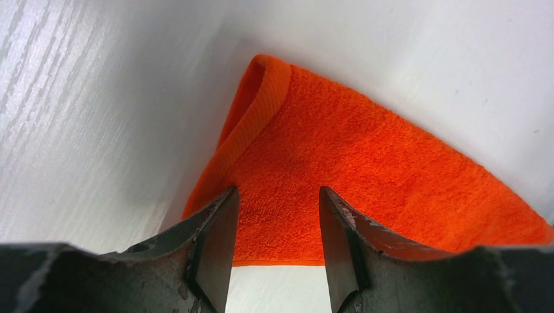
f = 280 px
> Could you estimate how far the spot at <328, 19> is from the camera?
~133 mm
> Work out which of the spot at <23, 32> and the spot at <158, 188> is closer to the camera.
the spot at <23, 32>
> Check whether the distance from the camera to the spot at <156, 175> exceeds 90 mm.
yep
